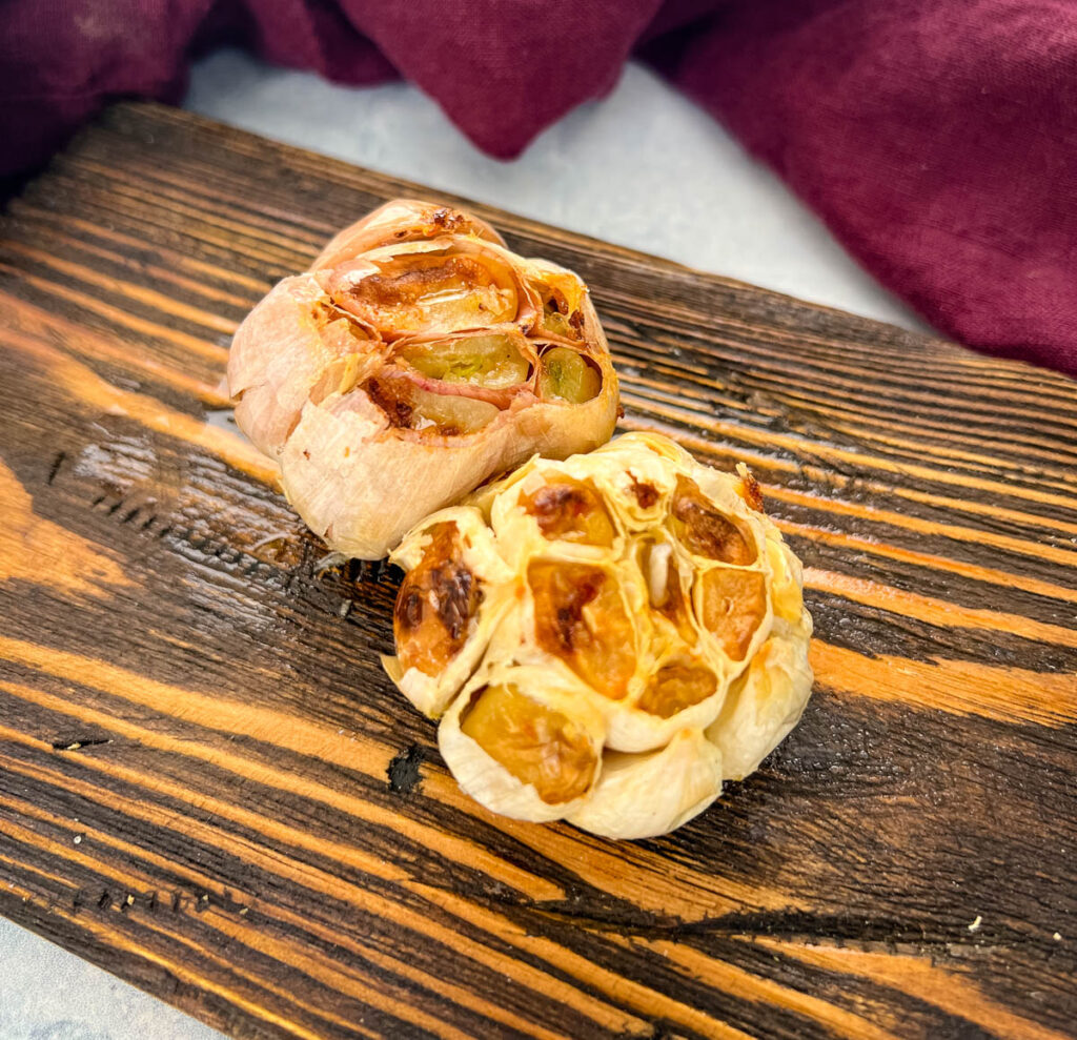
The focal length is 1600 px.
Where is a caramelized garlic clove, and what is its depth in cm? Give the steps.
Location: (445, 606)
Edges: (423, 712), (464, 507)
Size in pixels = sqrt((464 - 423)^2 + (712 - 507)^2) = 209 px
Physical size ≈ 2.8 cm
Depth = focal length * physical size / size in pixels = 1600 * 2.8 / 209 = 21.4 cm
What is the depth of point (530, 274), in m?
0.237
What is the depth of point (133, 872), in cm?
22.9
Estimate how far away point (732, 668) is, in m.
0.212
